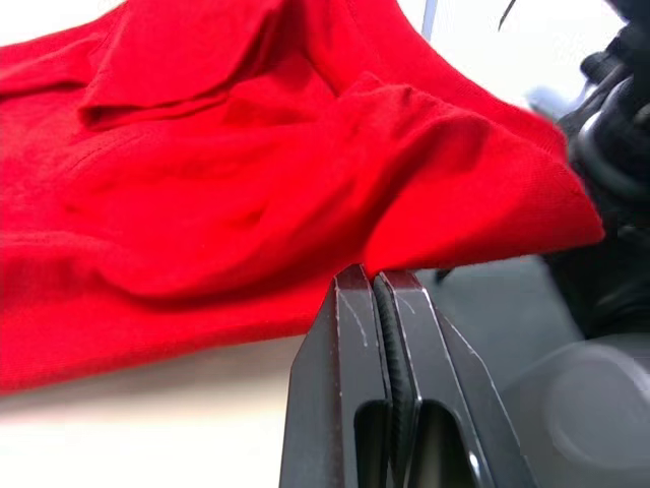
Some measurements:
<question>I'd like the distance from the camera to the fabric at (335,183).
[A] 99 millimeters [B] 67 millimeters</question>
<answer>[A] 99 millimeters</answer>
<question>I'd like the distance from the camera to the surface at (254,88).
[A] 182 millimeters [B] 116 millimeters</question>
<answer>[A] 182 millimeters</answer>
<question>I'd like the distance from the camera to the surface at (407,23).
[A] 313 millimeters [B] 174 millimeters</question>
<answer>[B] 174 millimeters</answer>
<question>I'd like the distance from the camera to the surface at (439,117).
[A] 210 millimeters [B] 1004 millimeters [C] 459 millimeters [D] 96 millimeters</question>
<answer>[D] 96 millimeters</answer>
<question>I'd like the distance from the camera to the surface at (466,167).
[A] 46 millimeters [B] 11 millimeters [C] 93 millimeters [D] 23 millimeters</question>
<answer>[C] 93 millimeters</answer>
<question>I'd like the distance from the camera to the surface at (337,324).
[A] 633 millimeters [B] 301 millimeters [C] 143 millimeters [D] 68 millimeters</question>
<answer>[D] 68 millimeters</answer>
